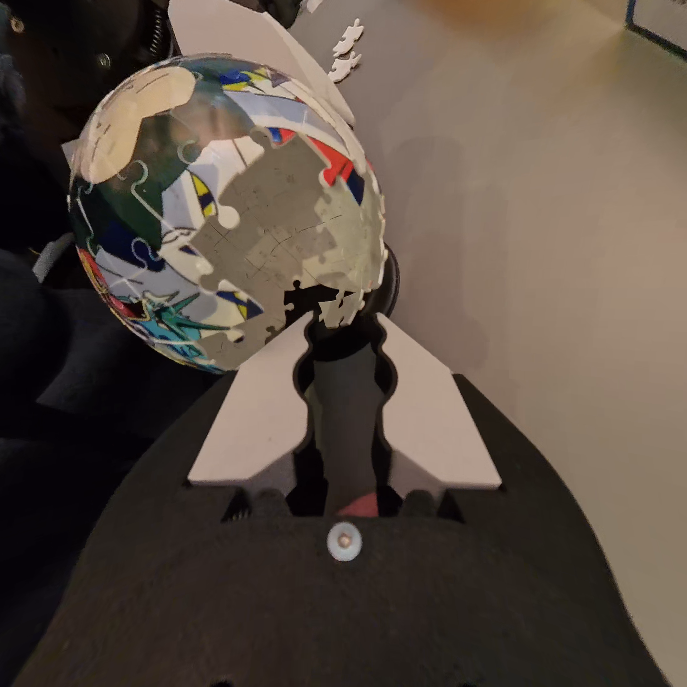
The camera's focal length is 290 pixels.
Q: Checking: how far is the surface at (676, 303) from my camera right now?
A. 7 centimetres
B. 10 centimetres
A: B
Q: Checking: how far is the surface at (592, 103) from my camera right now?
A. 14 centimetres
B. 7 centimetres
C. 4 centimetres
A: A
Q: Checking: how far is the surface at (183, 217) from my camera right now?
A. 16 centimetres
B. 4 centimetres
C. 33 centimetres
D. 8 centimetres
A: D
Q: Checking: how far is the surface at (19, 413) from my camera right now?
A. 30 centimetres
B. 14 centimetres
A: B
